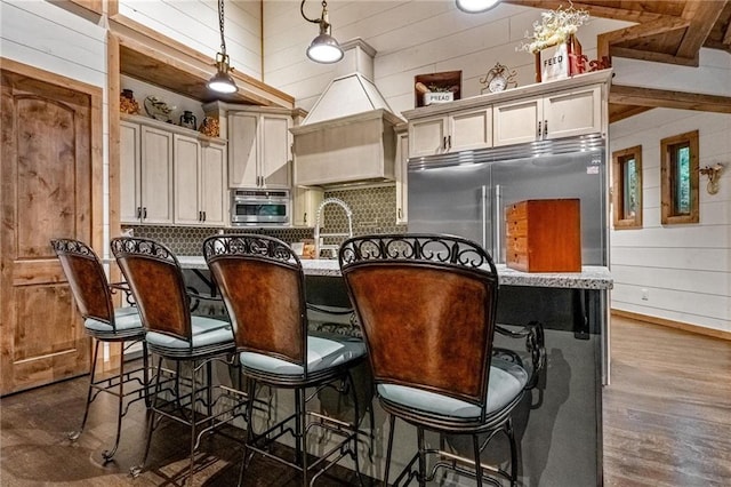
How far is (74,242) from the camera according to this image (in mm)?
2139

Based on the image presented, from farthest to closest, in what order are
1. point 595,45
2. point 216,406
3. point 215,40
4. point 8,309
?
1. point 215,40
2. point 595,45
3. point 8,309
4. point 216,406

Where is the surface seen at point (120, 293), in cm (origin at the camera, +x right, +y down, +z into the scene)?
(-235, 48, 377)

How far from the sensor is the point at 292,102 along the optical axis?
5.42 meters

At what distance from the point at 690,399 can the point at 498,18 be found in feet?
12.4

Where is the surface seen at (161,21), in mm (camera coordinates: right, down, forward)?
(-2213, -2412, 4266)

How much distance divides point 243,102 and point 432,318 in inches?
184

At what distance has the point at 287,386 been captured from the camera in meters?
1.45

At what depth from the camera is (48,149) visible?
3.28 metres

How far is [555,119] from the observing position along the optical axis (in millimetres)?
3049

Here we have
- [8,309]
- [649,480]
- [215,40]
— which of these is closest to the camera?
[649,480]

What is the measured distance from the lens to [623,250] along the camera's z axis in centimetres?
627

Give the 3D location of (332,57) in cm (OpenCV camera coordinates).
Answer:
(-26, -148, 313)

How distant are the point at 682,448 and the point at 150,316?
2949 mm

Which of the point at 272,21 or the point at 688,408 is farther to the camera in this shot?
the point at 272,21

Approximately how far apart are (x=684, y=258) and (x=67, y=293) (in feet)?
23.4

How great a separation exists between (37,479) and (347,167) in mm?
3316

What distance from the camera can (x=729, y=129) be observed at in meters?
4.76

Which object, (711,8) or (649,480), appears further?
(711,8)

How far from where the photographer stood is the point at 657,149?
5.68 m

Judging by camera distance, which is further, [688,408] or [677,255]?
[677,255]

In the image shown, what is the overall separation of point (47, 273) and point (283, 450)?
8.58ft

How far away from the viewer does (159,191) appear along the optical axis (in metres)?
4.11
